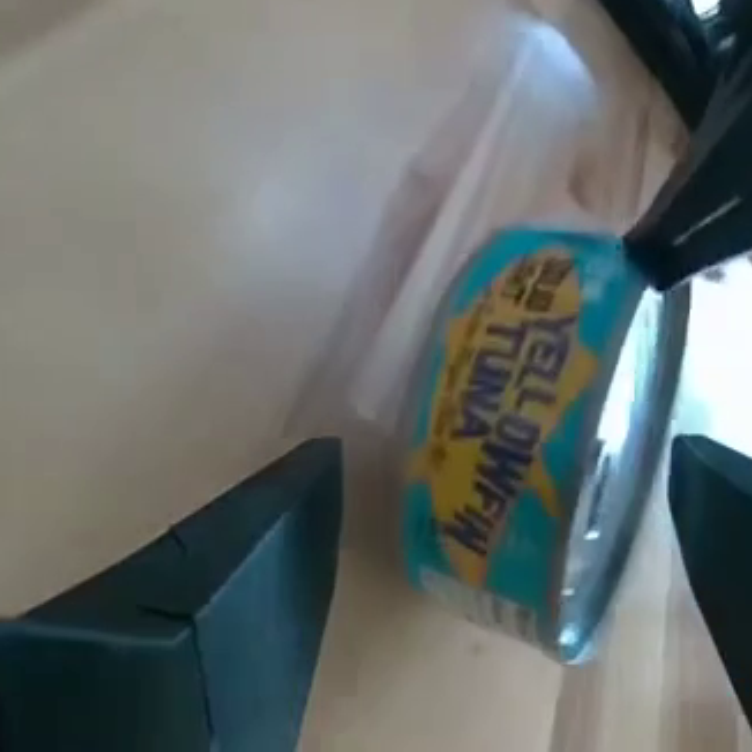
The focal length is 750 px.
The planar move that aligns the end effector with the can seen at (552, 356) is 1 centimetre to the right and 1 centimetre up.
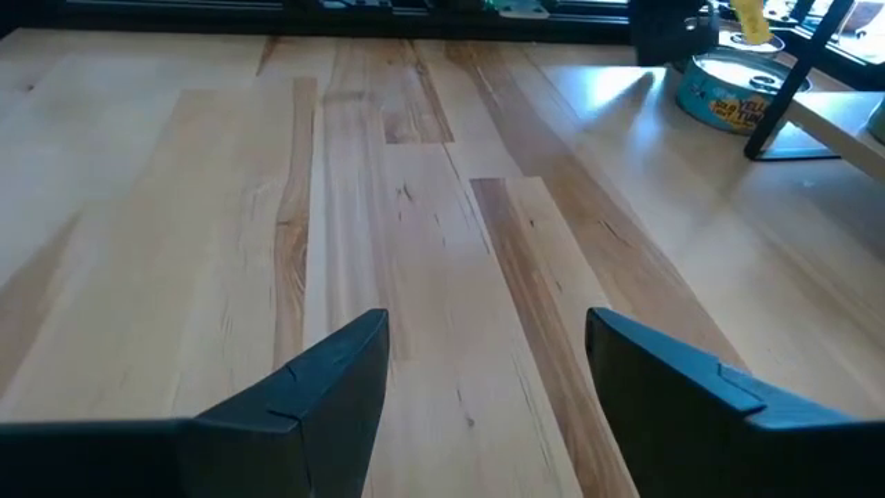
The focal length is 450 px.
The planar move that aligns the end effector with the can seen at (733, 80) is 20 centimetres to the right and 6 centimetres up.
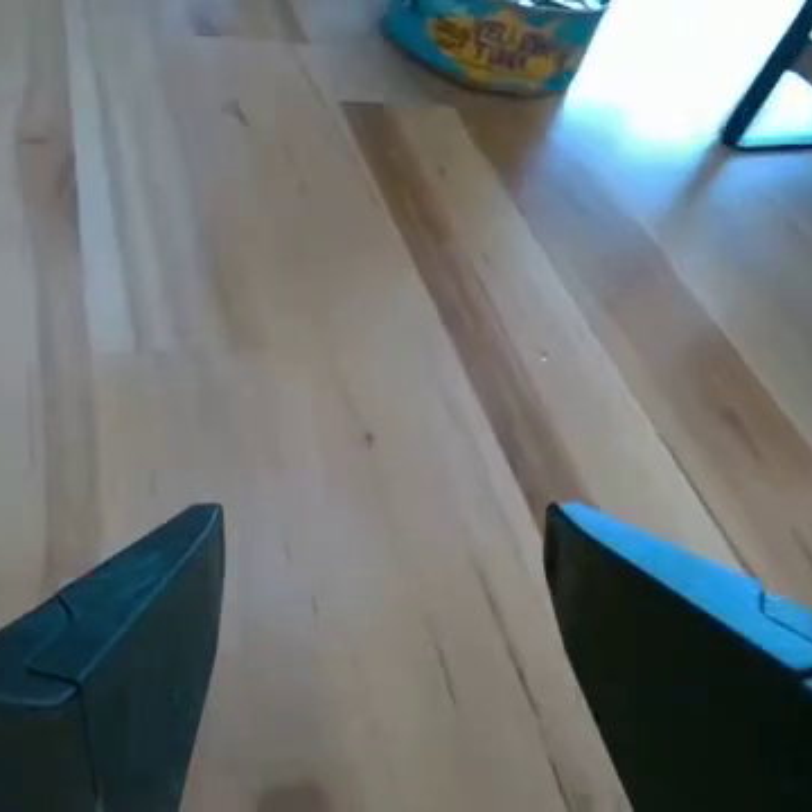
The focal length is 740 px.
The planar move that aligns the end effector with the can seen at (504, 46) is 5 centimetres to the right and 9 centimetres up.
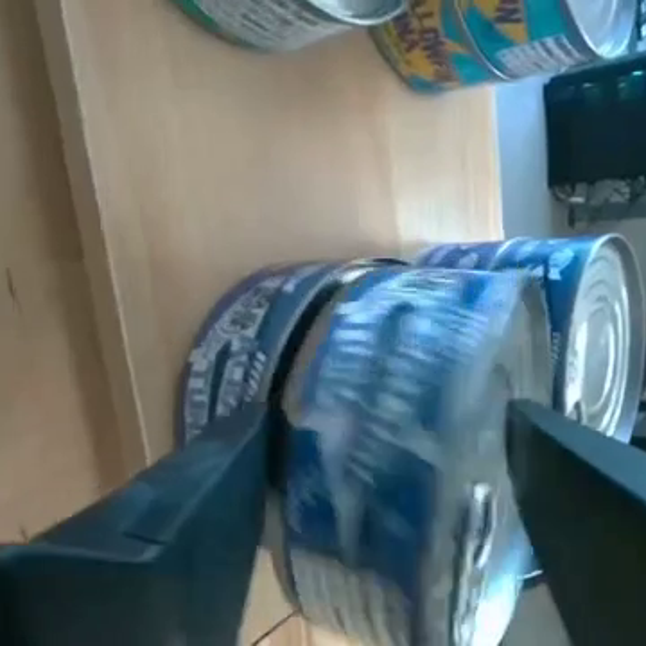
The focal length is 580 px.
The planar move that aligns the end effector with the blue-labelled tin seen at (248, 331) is 3 centimetres to the left and 1 centimetre up.
